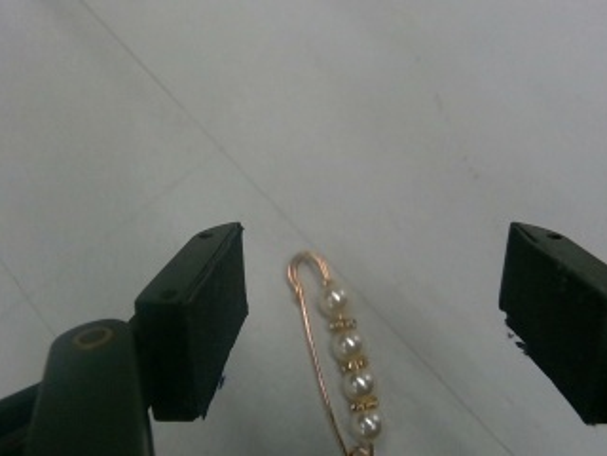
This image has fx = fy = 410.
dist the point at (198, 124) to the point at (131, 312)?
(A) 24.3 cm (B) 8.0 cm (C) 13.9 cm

B

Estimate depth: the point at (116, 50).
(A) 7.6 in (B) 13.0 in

A

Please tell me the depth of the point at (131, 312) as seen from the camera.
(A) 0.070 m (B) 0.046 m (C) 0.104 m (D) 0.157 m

D

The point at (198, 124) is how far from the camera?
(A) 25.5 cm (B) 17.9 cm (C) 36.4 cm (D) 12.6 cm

B

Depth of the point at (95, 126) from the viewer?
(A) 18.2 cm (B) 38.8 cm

A

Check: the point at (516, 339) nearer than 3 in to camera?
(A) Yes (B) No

B

